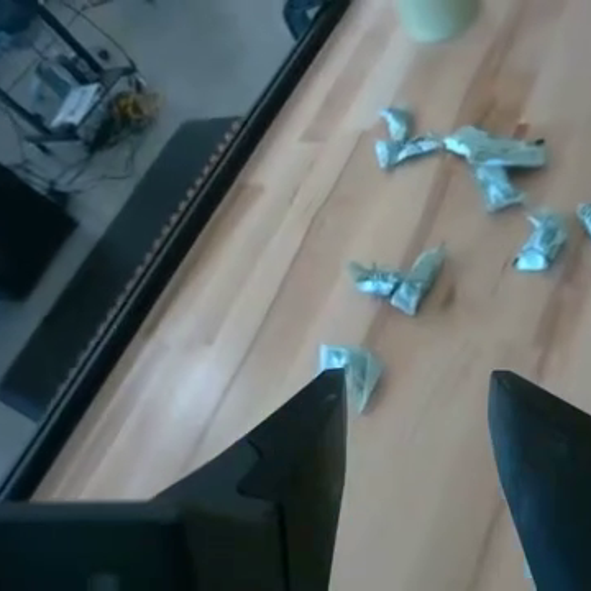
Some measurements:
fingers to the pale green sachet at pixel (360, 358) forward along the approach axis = 21 cm
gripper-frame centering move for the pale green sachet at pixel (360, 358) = 2 cm left, 10 cm down
